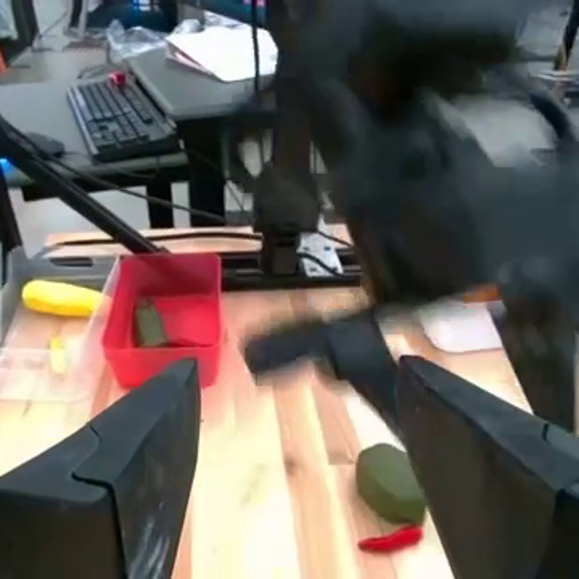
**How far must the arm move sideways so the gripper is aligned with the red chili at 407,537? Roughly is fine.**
12 centimetres right.

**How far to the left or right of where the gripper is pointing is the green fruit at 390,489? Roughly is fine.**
10 centimetres right.

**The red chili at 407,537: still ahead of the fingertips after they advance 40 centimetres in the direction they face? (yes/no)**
No.

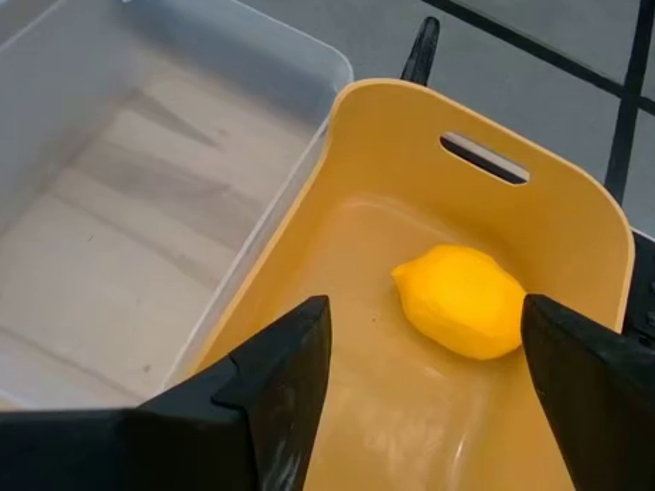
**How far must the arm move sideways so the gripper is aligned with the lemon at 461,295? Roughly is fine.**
2 centimetres right.

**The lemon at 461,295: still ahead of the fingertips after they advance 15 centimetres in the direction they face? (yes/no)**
No.

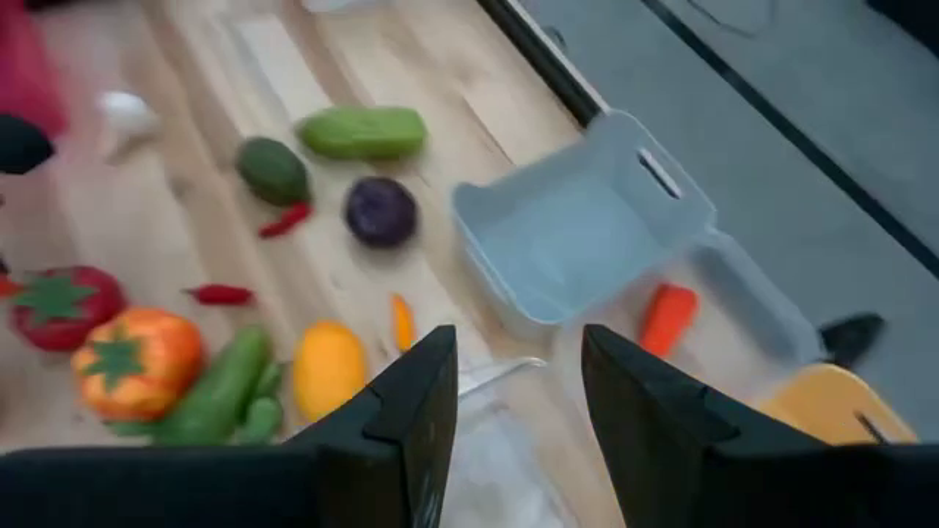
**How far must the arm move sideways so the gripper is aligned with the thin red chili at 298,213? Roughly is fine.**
18 centimetres left.

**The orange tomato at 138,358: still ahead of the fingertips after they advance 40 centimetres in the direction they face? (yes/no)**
No.

